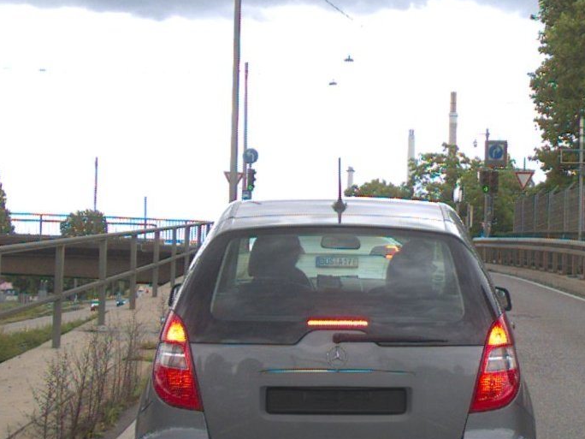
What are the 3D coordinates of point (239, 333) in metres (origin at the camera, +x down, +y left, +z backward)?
(0.46, 0.22, -5.90)

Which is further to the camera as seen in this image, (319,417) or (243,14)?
(243,14)

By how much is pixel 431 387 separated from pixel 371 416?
270 mm

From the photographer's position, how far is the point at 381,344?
567cm

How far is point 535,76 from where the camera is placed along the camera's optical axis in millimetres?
43325

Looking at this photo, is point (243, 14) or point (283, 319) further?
point (243, 14)

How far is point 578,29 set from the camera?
3980 centimetres

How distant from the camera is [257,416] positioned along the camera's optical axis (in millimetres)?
5700

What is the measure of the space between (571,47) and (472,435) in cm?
3148

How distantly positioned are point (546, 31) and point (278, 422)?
128 feet

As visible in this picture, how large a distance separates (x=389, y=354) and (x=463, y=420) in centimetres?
40

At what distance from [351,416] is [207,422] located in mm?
590

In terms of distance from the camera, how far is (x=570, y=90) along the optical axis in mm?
41298

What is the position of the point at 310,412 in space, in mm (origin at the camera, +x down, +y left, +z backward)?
(750, -76, -5672)

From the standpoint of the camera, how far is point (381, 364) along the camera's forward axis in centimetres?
568

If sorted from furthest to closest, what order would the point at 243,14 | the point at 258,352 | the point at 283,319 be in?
the point at 243,14
the point at 283,319
the point at 258,352

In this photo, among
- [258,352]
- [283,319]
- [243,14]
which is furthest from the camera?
[243,14]

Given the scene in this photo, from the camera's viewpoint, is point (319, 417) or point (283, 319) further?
point (283, 319)

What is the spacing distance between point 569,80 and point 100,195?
73.6ft

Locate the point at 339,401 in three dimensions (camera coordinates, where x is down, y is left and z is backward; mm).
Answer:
(726, -200, -5782)

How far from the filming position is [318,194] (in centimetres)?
636

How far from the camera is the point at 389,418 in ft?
18.7

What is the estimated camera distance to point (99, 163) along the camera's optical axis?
5659 centimetres
